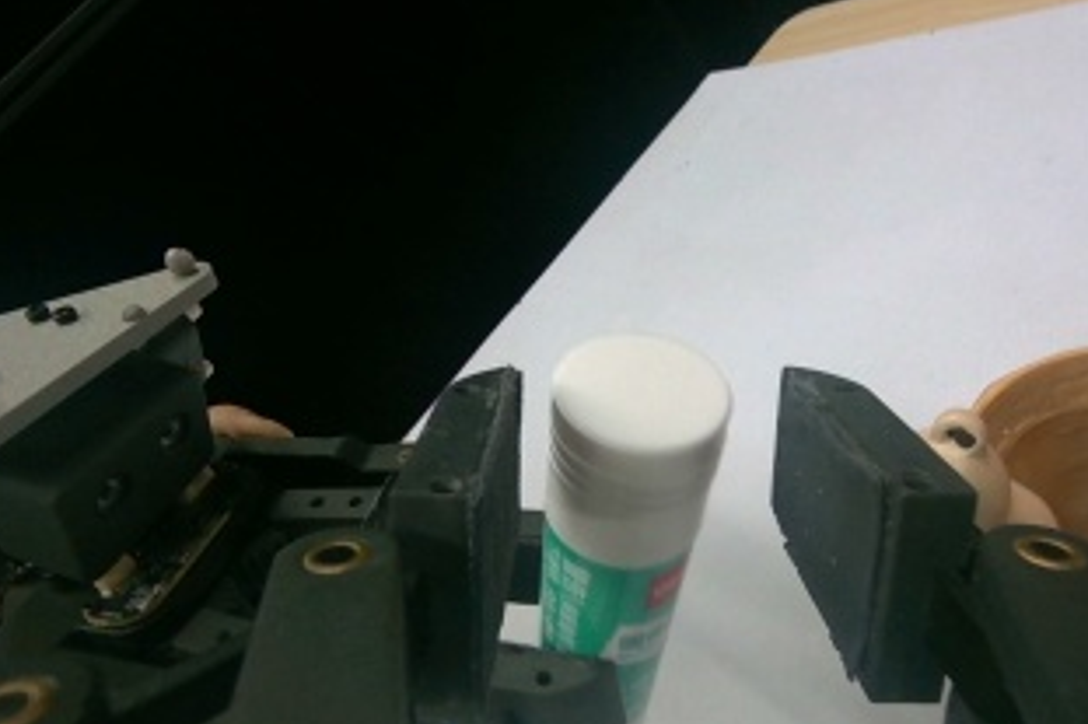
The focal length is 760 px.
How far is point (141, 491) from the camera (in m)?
0.16
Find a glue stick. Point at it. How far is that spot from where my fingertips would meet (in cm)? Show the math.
Where the fingertips would meet: pixel (642, 427), depth ≈ 11.2 cm
Glue stick: pixel (641, 400), depth ≈ 10.7 cm
Forward = object depth - fingertip depth = 10.7 - 11.2 = -0.5 cm
Right of the fingertips ≈ -0.1 cm
Down from the fingertips ≈ -0.4 cm
Total distance = sqrt(forward^2 + right^2 + down^2) = sqrt((-0.5)^2 + (-0.1)^2 + (-0.4)^2) = 0.6 cm
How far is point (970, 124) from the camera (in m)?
0.36
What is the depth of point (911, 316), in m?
0.31
